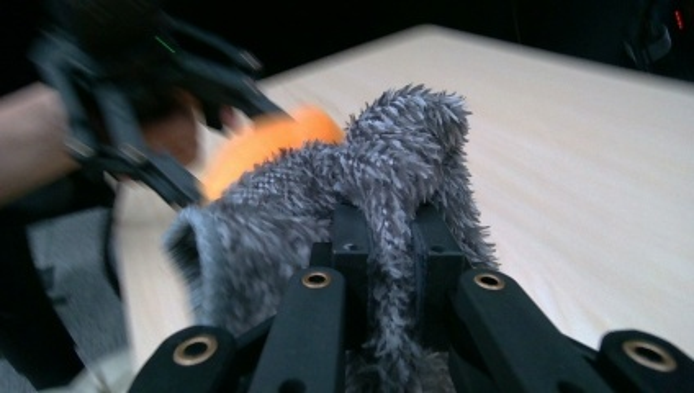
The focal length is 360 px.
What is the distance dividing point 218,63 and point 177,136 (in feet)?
0.170

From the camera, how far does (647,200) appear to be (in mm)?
276

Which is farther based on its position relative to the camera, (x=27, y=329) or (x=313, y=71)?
(x=313, y=71)

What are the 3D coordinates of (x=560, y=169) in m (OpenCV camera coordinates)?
(0.194, -0.025, 0.319)

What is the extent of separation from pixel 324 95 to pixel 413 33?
0.911 feet

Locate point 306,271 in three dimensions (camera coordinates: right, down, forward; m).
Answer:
(-0.008, 0.015, 0.072)

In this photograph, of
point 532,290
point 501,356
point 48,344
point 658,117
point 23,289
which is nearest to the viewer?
point 501,356

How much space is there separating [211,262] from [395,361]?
0.157 feet

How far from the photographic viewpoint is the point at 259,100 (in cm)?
19.4

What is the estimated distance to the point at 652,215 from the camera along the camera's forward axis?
0.265 m

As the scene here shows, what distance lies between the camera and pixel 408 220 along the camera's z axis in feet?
0.281

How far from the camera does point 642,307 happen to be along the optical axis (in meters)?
0.213

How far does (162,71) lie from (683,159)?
0.411 m

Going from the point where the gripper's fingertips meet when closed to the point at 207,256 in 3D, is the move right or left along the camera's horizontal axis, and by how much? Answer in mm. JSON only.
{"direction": "left", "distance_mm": 42}

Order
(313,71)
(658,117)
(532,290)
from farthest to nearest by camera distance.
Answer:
(313,71) > (658,117) > (532,290)

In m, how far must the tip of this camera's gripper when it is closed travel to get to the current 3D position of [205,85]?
0.144

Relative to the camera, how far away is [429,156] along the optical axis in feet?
0.297

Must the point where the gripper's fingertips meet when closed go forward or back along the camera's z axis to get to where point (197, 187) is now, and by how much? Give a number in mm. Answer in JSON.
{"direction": "forward", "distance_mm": 41}

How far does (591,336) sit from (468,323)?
0.636 ft

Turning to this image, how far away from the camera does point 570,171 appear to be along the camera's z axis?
315 millimetres

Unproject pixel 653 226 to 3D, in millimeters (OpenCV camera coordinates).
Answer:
(225, 21, 257)

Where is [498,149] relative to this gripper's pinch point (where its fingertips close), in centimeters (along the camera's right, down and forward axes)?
(14.4, -5.6, 24.2)

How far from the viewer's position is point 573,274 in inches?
9.31

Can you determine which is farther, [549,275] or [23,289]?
[23,289]

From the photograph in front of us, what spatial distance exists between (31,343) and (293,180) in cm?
49.6

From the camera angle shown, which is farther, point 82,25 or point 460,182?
point 82,25

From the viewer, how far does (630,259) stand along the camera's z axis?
0.239 meters
